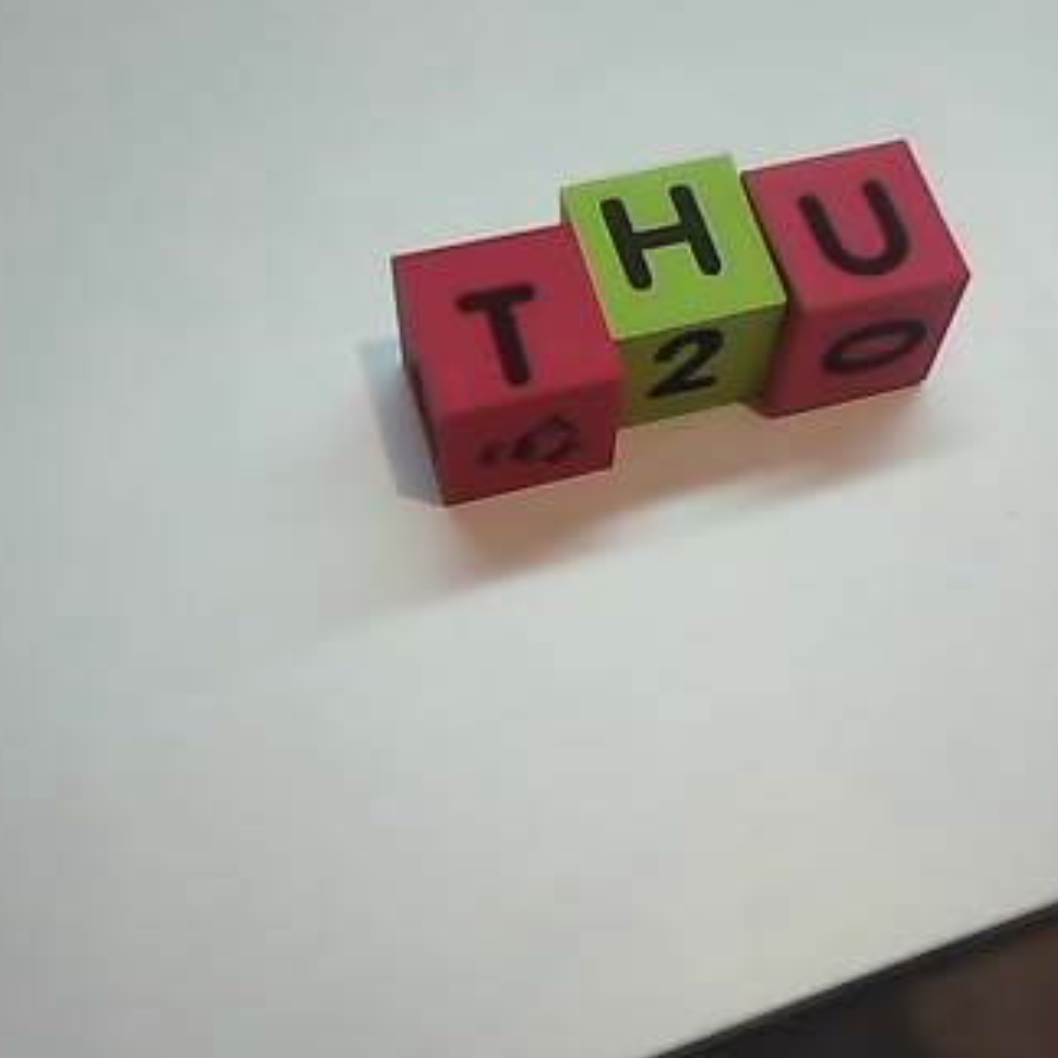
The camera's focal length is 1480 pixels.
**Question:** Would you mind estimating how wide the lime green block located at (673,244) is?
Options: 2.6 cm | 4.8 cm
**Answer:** 4.8 cm

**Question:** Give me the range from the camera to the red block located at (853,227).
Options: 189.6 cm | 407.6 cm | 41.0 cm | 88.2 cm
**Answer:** 41.0 cm

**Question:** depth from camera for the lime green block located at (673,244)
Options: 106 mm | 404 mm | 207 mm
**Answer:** 404 mm

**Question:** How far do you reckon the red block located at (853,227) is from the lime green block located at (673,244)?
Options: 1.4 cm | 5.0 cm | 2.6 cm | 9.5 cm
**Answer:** 5.0 cm

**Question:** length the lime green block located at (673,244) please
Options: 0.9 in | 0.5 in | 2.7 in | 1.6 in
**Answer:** 2.7 in

